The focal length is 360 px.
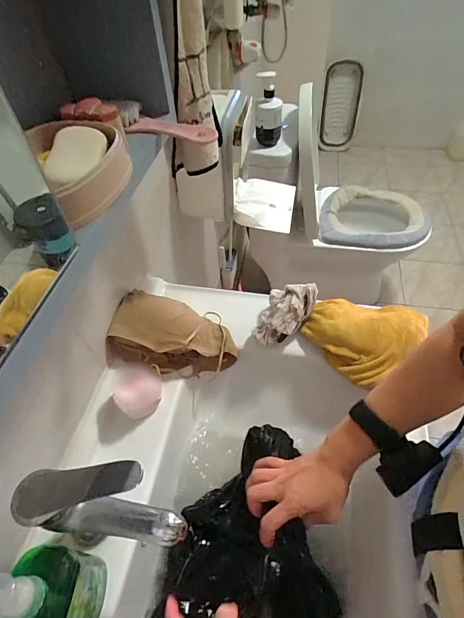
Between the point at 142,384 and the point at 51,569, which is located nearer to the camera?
the point at 51,569

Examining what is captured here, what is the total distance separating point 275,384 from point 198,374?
131 millimetres

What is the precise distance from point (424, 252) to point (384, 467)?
1570mm

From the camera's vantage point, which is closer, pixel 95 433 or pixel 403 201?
pixel 95 433

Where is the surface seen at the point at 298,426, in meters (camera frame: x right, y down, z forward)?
(0.112, 0.197, 0.605)

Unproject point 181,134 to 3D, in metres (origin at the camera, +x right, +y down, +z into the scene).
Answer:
(-0.051, -0.175, 0.361)

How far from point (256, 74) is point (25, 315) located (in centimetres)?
81.1

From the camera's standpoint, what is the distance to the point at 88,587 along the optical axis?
14.13 inches

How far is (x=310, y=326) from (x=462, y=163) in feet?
7.212

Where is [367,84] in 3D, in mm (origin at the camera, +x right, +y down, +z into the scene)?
(874, -1444, 2324)

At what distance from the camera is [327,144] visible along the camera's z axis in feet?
7.363

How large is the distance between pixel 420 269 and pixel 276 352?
134.4cm

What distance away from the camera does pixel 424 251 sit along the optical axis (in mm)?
1732

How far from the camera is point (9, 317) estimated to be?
0.614 m

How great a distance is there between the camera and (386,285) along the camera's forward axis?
1605 mm

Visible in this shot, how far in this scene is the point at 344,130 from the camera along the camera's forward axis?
2.283m

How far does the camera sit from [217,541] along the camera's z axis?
0.472 m

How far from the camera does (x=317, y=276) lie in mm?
1406

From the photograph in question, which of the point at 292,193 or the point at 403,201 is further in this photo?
the point at 403,201

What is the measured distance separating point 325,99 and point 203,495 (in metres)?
2.206

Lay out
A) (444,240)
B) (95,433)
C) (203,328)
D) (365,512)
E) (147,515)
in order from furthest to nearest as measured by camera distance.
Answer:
(444,240)
(203,328)
(95,433)
(365,512)
(147,515)

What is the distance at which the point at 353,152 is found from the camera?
93.40 inches

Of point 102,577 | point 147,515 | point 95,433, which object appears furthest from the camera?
point 95,433
